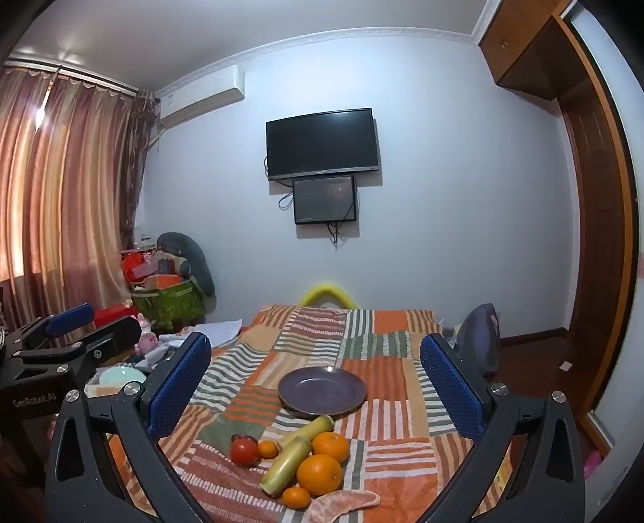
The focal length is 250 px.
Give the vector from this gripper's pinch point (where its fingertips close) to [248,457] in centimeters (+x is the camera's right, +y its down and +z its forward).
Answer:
(-10.4, 26.0, 16.3)

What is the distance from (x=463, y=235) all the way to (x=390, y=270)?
0.554 metres

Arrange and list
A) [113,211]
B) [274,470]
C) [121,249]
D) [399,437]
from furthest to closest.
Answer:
[121,249] > [113,211] > [399,437] > [274,470]

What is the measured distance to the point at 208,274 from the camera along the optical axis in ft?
5.747

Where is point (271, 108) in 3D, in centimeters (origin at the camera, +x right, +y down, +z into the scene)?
(-32.2, -116.1, 155.0)

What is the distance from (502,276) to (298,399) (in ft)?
5.397

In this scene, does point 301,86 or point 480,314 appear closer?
point 480,314

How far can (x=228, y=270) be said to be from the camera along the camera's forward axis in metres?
1.808

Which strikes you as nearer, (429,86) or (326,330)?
(326,330)

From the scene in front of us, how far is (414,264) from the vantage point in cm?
152.1

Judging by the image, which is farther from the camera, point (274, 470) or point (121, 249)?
point (121, 249)

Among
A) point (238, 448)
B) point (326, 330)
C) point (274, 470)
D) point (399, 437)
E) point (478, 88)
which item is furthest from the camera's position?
point (478, 88)

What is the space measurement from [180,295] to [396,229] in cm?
155.3

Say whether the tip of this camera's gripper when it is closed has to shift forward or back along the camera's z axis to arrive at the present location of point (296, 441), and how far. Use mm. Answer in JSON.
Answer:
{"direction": "forward", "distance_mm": 185}

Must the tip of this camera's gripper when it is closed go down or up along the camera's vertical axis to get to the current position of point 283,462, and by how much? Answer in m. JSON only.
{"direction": "down", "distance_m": 0.249}

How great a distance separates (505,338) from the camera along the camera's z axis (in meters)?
1.434

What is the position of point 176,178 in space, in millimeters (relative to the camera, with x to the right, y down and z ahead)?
(-1190, -760, 1804)

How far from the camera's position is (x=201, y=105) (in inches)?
62.00

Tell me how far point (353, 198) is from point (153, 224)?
1.766 meters

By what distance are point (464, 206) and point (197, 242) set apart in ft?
6.490

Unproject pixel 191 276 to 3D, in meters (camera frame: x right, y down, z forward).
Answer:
(-0.935, 0.079, 1.734)

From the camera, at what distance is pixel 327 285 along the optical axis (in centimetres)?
164.2

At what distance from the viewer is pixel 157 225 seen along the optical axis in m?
1.906

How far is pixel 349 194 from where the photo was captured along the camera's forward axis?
4.805 feet

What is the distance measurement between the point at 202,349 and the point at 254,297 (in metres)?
1.748

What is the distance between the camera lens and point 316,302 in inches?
66.17

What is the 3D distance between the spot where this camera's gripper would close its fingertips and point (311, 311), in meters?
0.808
